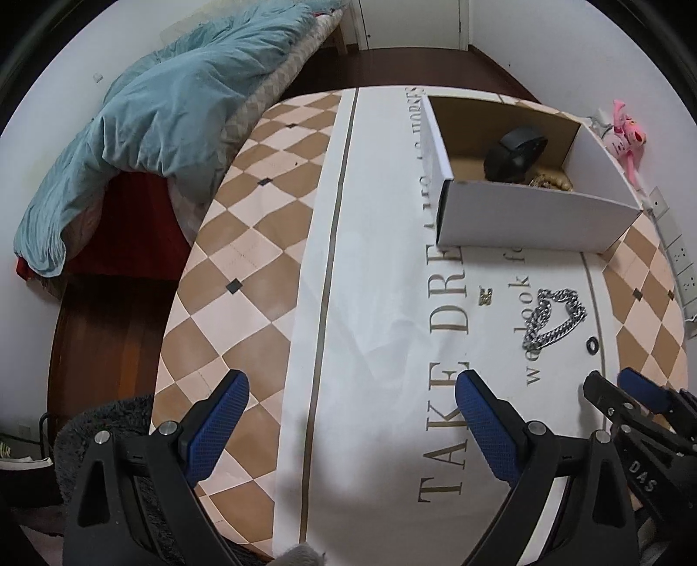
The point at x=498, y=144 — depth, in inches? Its depth is about 7.1in.
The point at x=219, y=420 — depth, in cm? 8.3cm, roughly.
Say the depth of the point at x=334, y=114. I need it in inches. About 11.7in from the camera.
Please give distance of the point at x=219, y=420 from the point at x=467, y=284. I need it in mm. Somewhere around 173mm.
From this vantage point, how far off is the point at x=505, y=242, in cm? 17.9cm, roughly.
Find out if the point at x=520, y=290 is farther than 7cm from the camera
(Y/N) Y.
